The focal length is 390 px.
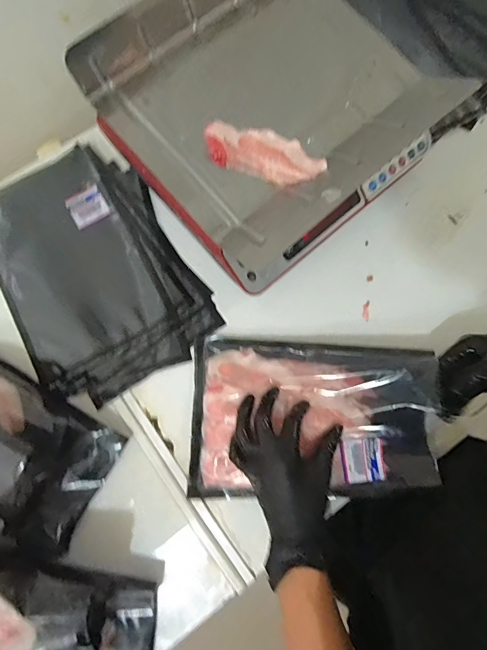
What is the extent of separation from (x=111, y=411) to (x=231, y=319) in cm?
19.6

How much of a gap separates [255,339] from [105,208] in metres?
0.290

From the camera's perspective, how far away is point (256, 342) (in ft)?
1.717

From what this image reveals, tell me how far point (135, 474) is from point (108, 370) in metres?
0.138

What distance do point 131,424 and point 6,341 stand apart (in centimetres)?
20.4

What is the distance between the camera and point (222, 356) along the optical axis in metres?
0.514

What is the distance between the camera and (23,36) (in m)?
0.539

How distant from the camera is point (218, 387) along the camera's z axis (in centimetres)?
50.1

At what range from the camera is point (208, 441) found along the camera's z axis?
49.6 cm

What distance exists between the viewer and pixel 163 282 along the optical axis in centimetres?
54.7

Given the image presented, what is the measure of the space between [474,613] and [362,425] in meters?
0.220

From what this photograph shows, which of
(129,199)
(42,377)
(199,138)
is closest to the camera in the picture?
(199,138)

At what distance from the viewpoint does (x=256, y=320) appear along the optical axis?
20.96 inches

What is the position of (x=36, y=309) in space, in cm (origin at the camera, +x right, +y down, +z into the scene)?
(-28.4, -2.1, 55.2)

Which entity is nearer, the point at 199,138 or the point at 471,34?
the point at 199,138

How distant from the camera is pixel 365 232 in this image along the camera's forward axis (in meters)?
0.548

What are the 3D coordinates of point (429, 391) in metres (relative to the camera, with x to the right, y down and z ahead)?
(0.221, 0.078, 0.459)

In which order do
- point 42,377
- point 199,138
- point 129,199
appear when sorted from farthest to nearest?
point 129,199
point 42,377
point 199,138

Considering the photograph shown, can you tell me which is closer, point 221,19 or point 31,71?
point 221,19

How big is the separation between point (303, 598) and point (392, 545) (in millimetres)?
137

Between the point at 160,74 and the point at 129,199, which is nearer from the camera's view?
the point at 160,74

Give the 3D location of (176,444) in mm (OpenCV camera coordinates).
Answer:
(-84, 152, 506)

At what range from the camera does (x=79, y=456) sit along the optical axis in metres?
0.484
